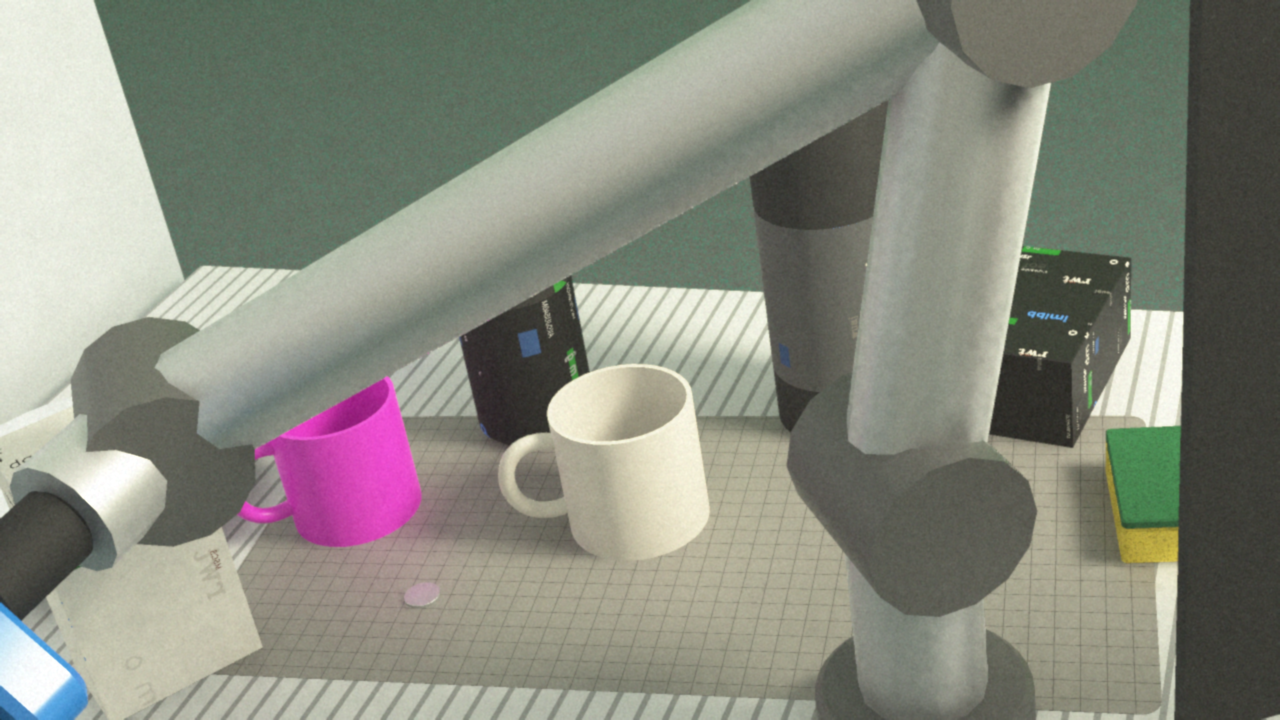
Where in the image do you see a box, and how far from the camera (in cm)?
[1060, 343], 101.9 cm

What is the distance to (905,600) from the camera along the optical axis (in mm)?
736

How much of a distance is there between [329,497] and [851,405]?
41.3 cm

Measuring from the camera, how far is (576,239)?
713mm

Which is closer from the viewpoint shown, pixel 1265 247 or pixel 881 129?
pixel 1265 247

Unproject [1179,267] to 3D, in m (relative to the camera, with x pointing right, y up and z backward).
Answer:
(0.775, 0.133, -2.410)

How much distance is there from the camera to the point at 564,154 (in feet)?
2.301

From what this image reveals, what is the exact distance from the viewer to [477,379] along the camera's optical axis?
110.4 centimetres

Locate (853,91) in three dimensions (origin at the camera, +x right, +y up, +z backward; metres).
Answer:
(0.084, 0.106, -0.663)

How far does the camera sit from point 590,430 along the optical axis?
1.043 m

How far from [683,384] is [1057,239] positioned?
65.26 inches

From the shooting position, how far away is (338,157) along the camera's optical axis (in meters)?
3.225

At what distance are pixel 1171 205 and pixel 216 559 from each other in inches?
77.60

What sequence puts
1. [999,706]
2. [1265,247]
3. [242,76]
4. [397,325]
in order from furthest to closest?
1. [242,76]
2. [999,706]
3. [397,325]
4. [1265,247]

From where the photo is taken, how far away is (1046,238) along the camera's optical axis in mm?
2540

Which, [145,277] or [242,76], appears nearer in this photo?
[145,277]

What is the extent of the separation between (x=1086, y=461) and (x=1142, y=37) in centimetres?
233.1

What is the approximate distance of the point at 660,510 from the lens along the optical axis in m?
0.986
